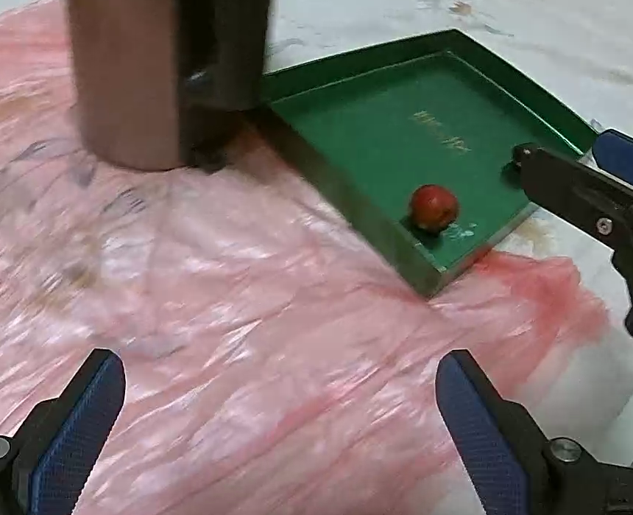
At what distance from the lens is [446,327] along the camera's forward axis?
0.263 m

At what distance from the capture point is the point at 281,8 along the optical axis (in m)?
0.470

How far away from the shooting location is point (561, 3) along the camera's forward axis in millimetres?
587

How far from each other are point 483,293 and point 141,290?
21.7 centimetres

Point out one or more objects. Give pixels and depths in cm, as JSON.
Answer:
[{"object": "pink plastic sheet", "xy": [201, 340], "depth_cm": 23.8}, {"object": "tall dark bin", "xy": [168, 9], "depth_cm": 22.8}]

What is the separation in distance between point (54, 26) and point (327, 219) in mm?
374

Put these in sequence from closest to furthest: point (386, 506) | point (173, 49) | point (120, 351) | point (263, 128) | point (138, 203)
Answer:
point (386, 506) < point (120, 351) < point (173, 49) < point (138, 203) < point (263, 128)

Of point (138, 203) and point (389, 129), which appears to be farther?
point (389, 129)

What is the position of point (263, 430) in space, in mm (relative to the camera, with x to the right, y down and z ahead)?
(-25, 86, 212)

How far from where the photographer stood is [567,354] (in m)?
0.254

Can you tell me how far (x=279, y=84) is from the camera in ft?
1.208

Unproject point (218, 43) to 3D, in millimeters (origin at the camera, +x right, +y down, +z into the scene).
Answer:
(-50, -114, 217)

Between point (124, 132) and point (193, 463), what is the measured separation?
0.232 m

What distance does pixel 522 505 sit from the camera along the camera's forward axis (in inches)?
2.61

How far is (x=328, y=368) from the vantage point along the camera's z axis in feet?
0.771

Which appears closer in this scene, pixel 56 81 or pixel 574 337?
pixel 574 337

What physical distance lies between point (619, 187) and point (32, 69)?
468mm

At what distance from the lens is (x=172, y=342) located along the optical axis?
9.24 inches
